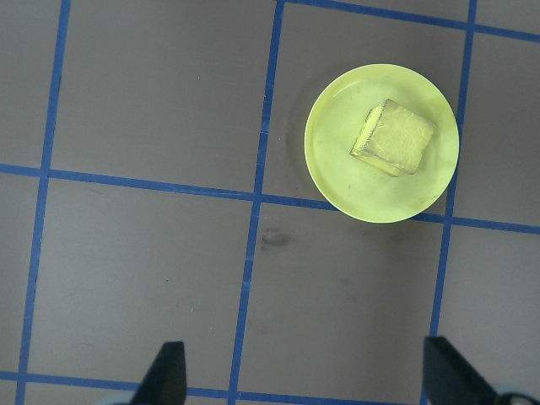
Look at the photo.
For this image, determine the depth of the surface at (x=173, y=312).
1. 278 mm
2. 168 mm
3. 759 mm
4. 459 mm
4
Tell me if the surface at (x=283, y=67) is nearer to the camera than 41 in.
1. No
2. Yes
2
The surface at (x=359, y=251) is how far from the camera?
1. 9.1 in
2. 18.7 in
2
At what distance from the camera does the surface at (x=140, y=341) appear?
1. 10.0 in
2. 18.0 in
2
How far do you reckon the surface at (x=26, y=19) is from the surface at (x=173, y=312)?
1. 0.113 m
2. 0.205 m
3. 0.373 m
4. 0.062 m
3
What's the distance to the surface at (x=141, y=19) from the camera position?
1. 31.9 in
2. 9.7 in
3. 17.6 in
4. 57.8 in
3
